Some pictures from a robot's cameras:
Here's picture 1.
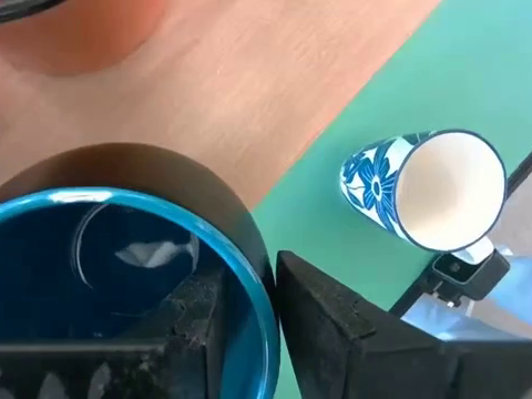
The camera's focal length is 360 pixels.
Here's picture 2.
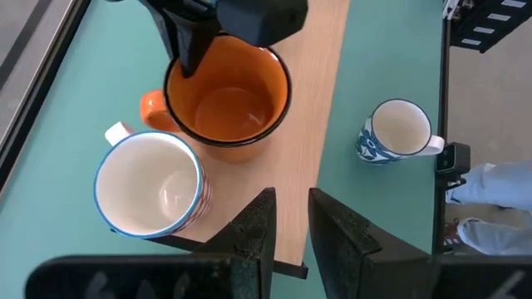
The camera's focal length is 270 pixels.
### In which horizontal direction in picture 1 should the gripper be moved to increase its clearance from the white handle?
left

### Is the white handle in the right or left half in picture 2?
left

